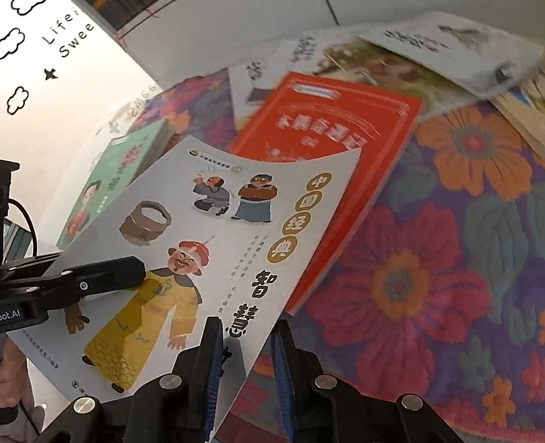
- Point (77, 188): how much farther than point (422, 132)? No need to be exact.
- around 33 cm
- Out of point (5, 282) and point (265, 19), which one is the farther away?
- point (265, 19)
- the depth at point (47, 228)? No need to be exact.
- around 55 cm
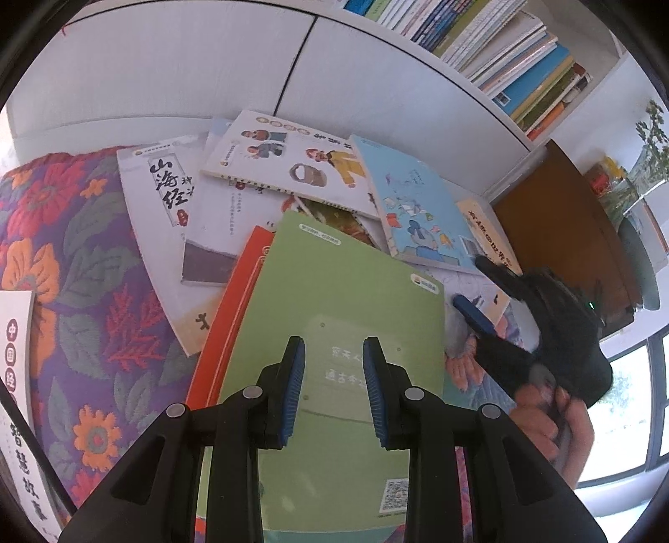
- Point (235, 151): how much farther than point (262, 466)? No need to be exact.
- around 10 cm
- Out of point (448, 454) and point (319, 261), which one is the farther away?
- point (319, 261)
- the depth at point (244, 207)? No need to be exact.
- around 20 cm
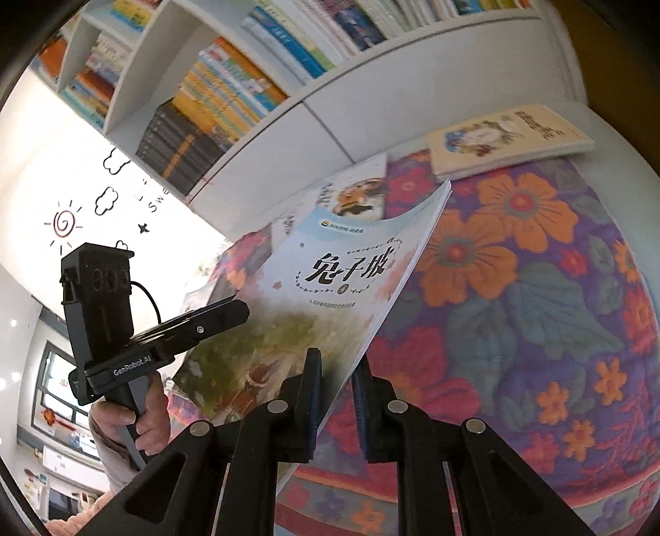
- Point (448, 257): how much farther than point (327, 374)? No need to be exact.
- around 10 cm
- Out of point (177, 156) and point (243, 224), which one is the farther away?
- point (243, 224)
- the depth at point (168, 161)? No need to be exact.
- around 54 cm
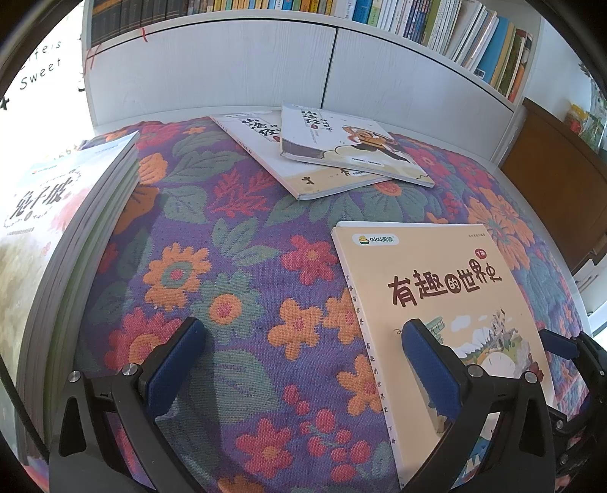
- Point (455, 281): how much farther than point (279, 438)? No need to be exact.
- around 6 cm
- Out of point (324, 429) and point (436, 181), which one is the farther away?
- point (436, 181)
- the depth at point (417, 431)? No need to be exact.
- around 8 cm
